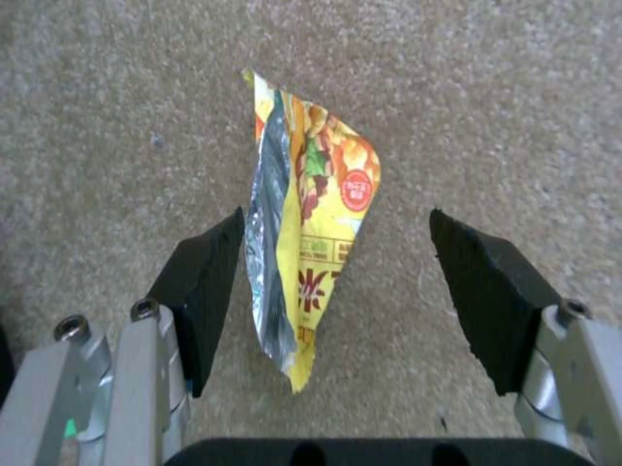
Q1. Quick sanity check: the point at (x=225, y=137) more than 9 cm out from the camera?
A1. Yes

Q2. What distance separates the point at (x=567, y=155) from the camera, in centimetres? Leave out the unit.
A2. 16.2

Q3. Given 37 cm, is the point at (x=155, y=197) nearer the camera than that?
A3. Yes

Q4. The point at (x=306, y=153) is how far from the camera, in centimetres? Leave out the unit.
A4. 17.2

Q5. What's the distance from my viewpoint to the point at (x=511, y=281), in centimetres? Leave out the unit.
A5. 8.9

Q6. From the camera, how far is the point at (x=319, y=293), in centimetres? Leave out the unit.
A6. 17.1

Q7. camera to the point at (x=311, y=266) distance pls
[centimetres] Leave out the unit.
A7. 17.2

